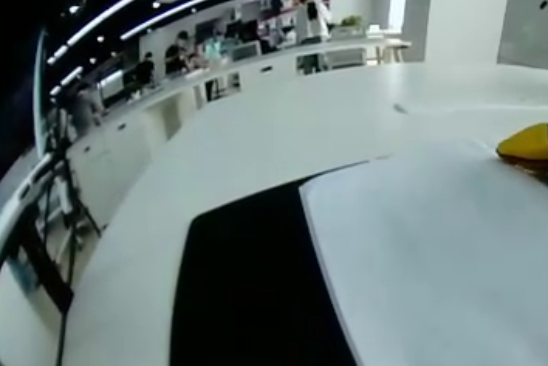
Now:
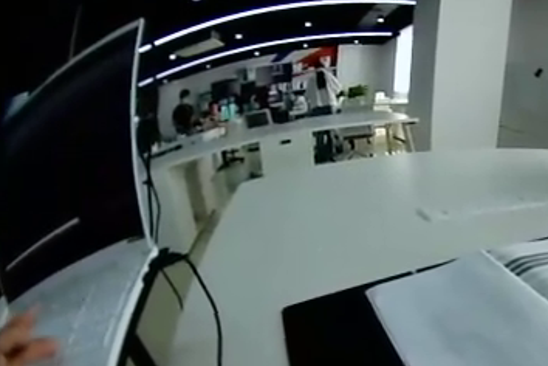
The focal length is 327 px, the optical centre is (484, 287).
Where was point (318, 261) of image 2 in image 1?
[254, 160]
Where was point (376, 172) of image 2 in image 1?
[356, 77]
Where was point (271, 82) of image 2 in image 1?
[259, 18]
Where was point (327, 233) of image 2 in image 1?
[276, 132]
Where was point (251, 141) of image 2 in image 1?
[231, 72]
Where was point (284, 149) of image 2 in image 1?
[265, 77]
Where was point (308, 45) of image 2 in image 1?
out of view
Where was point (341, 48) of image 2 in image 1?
out of view
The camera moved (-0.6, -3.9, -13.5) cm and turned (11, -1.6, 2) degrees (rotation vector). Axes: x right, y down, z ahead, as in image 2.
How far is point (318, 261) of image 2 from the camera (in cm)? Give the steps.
Match in image 1: (254, 160)
Lens distortion: too large to triangulate
Depth by eye ≈ 44.8 cm
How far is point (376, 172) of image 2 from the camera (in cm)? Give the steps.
Match in image 1: (356, 77)
Lens distortion: too large to triangulate
Depth by eye ≈ 84.6 cm
